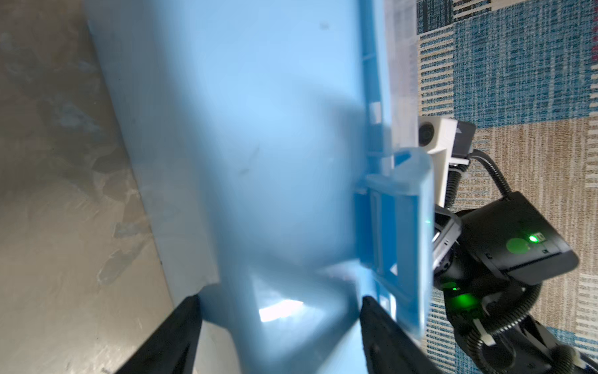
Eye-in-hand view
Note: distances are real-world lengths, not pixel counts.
Pixel (507, 171) and pixel (359, 255) sit about twenty-three inches from each other.
Checking pixel (458, 286) against pixel (67, 333), the farther from the camera turns out to be pixel (458, 286).
The camera is separated from pixel (437, 154) by eight inches.
Between pixel (80, 242) and pixel (507, 171), the one that lies farther from the camera is pixel (507, 171).
Between pixel (359, 255) and pixel (311, 32), the one closer to the camera is pixel (311, 32).
The segment joining pixel (311, 32) and pixel (437, 154) has a length of eight inches.
